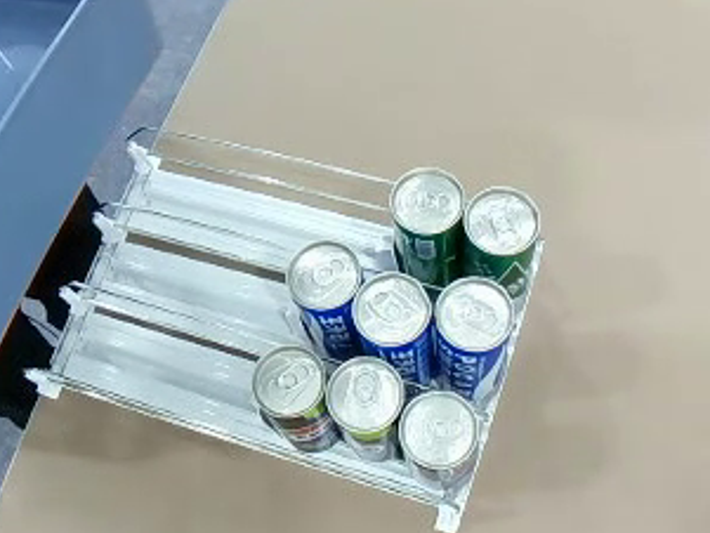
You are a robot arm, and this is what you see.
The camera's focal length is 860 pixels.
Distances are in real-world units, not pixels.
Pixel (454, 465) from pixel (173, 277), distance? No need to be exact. Roughly 323 mm
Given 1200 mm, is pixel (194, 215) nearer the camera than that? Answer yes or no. Yes
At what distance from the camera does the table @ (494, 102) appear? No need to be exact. Roughly 775 mm
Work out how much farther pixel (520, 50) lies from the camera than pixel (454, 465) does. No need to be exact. Roughly 264 mm
